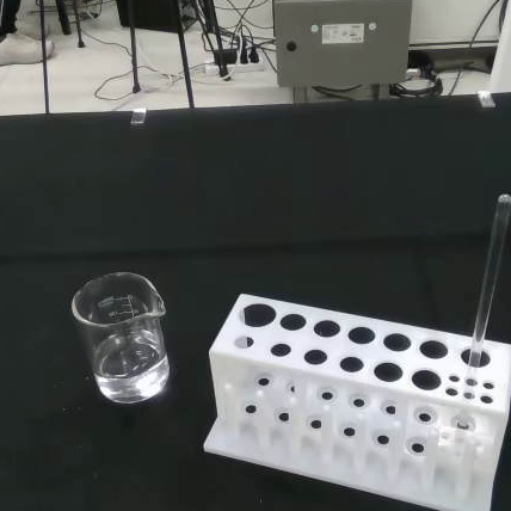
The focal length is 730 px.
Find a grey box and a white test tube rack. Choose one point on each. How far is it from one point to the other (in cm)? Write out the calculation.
Grey box: at (342, 35), depth: about 237.7 cm
White test tube rack: at (365, 400), depth: about 54.8 cm
Gap in the image plane: about 87.8 cm
Depth gap = 237.7 - 54.8 = 182.9 cm
Total distance = sqrt(gap in the image plane^2 + depth gap^2) = sqrt(87.8^2 + 182.9^2) = 202.9 cm
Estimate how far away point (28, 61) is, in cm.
290.7
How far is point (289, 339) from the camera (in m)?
0.575
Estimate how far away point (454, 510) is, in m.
0.551
